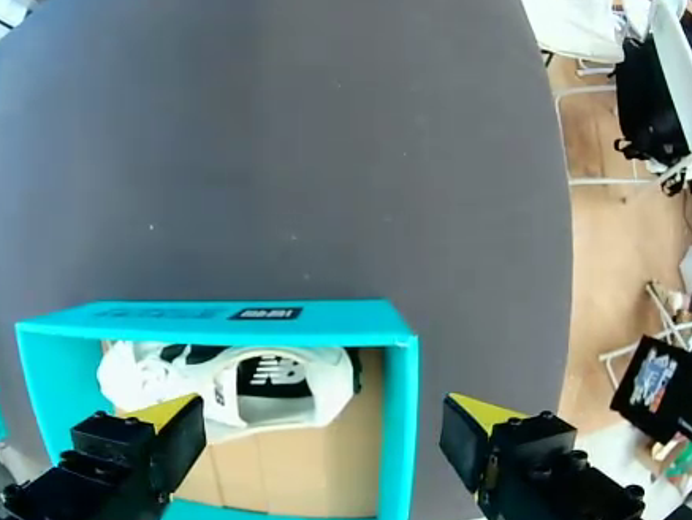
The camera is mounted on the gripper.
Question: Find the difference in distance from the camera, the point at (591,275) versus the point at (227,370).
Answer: Along the depth axis, the point at (591,275) lies beyond the point at (227,370) by 858mm.

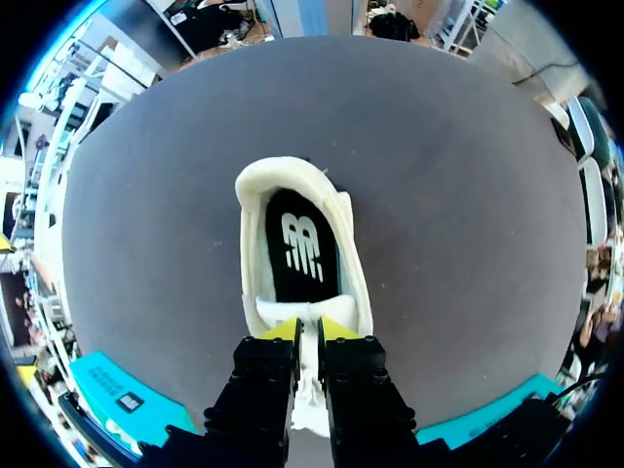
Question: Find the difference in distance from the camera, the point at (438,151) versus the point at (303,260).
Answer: Along the depth axis, the point at (438,151) lies beyond the point at (303,260) by 29mm.

